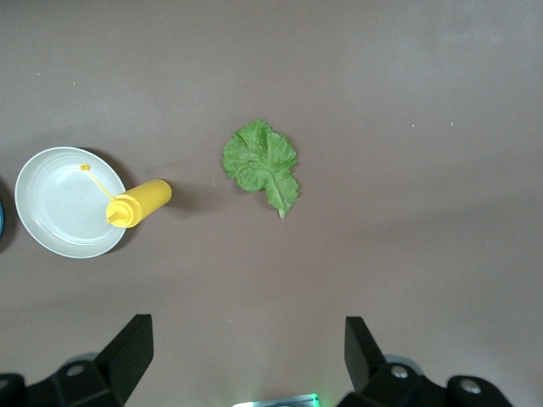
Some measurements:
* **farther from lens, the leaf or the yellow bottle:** The leaf.
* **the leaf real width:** 141 millimetres.
